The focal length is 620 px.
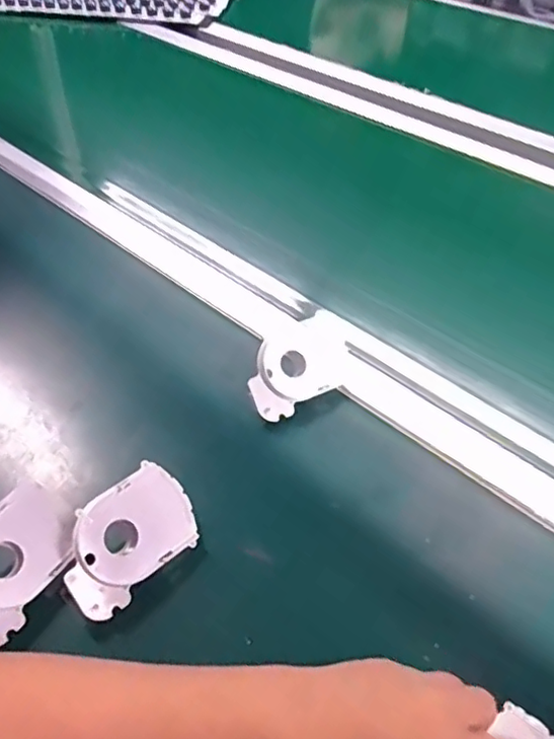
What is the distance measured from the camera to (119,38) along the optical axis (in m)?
1.139

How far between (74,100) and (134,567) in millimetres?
1270

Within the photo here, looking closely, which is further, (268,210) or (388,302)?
(388,302)

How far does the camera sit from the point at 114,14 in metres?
1.083

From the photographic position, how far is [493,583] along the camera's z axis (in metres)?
0.427

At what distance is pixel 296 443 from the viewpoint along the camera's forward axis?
0.511 meters

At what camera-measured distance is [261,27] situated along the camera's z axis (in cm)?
189.5

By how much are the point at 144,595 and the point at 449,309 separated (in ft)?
5.757

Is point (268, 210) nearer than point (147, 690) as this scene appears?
No

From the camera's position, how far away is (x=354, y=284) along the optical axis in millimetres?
1966

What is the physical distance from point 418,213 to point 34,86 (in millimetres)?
1099

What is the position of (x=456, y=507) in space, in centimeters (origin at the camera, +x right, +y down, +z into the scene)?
(13.5, 10.4, 46.9)

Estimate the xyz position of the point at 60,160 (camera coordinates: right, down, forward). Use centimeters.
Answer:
(-57.8, -55.5, 162.7)

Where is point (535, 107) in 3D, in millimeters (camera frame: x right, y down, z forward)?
(490, -496, 1200)

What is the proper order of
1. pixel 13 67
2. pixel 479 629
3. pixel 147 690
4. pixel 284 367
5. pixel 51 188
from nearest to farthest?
pixel 147 690, pixel 479 629, pixel 284 367, pixel 51 188, pixel 13 67

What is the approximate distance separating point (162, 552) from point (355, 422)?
194mm

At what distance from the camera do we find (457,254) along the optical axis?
6.359 feet

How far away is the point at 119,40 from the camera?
1133 millimetres

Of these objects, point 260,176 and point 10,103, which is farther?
point 260,176

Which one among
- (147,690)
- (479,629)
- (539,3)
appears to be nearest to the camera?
(147,690)

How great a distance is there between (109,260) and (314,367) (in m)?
0.275

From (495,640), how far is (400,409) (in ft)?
0.650

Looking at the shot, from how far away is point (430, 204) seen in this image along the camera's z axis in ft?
6.099
